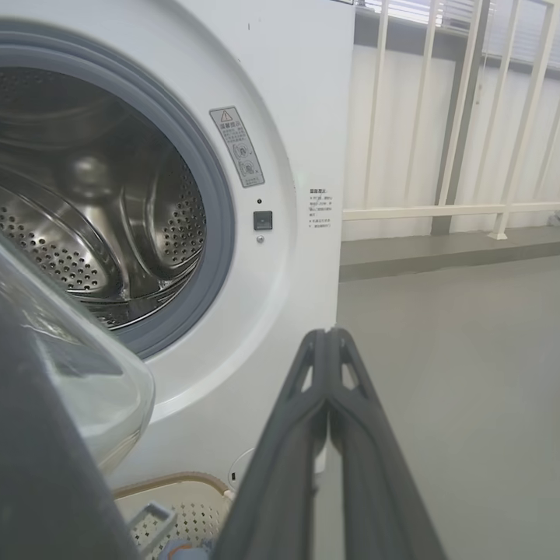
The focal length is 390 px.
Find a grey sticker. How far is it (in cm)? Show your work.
Pixel: (238, 147)
Endpoints: (221, 108), (257, 185)
Size in the image = sqrt((257 - 221)**2 + (185 - 108)**2) = 85 px
Actual size ~ 8.2 cm
Distance from the camera = focal length * actual size / size in the image = 390 * 8.2 / 85 = 37.6 cm
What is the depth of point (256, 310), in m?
0.469
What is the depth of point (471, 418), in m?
0.801
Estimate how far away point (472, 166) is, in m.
1.570
